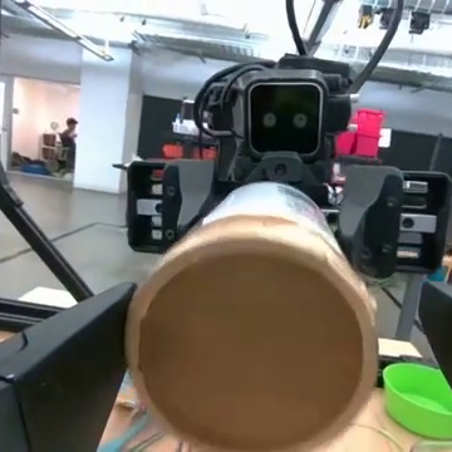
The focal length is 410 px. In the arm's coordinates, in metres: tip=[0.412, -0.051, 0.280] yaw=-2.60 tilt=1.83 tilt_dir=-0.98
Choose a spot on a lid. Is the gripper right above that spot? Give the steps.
Lid: at (250, 319)
Going straight down, the gripper lands at: (278, 297)
Offset right in the image ≈ -0.007 m
Offset up in the image ≈ -0.014 m
Image right, in the arm's axes = (cos(yaw), sin(yaw)) = (cos(-2.60), sin(-2.60)) = (-0.857, -0.516)
Image up, in the arm's axes = (-sin(yaw), cos(yaw)) = (0.516, -0.857)
Move = offset right × image right + offset up × image up = -0.007 × (-0.857, -0.516) + (-0.014) × (0.516, -0.857) = (-0.001, 0.016) m
New position = tip + move = (0.412, -0.051) + (-0.001, 0.016) = (0.411, -0.035) m
Length of the move = √((-0.001)² + 0.016²) = 0.016 m
Lined up (within 0.02 m)? 0.016 < 0.02, so yes
